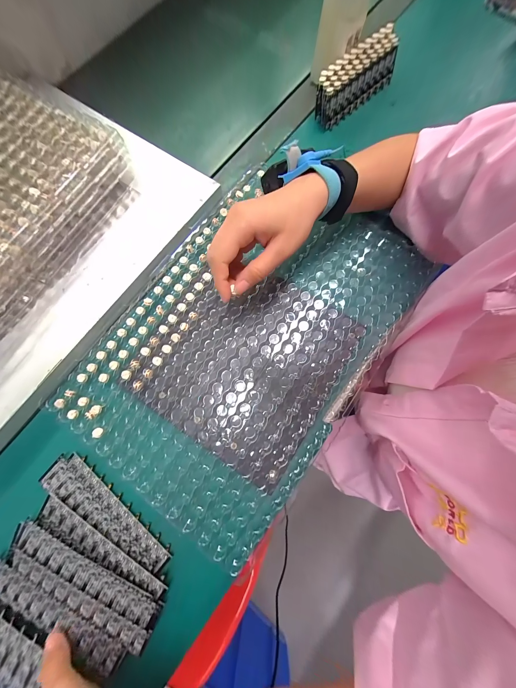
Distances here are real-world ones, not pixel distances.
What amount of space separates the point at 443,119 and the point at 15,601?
98.6 cm

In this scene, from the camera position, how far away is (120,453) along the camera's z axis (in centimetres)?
25.1

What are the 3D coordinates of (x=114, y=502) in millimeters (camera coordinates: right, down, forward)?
(-163, 181, 249)

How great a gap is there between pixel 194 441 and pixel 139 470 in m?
0.07

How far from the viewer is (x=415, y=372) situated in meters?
0.23

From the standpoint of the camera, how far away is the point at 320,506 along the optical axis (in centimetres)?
106.4

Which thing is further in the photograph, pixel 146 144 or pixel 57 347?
pixel 146 144

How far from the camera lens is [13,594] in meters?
0.23

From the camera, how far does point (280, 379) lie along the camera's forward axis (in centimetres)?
26.5

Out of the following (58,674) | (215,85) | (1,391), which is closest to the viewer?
(58,674)

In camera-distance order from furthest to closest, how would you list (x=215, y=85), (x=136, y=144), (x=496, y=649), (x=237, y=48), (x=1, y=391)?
(x=215, y=85) > (x=237, y=48) > (x=136, y=144) > (x=1, y=391) > (x=496, y=649)

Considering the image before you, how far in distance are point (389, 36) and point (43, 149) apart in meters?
0.54

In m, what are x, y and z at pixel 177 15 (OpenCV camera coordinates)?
(-0.176, -0.718, 0.479)

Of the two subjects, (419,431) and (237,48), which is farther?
(237,48)

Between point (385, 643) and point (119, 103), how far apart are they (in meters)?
1.41

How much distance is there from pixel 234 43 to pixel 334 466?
2.797 feet

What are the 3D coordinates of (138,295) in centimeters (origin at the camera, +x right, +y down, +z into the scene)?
(-15.7, -6.3, 28.7)

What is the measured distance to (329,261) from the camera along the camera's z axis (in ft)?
0.97

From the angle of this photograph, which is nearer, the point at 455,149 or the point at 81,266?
the point at 455,149

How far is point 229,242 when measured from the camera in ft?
0.59

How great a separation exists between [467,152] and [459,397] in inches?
8.94

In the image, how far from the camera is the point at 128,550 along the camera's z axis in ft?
0.78

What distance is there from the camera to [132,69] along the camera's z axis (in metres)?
0.67
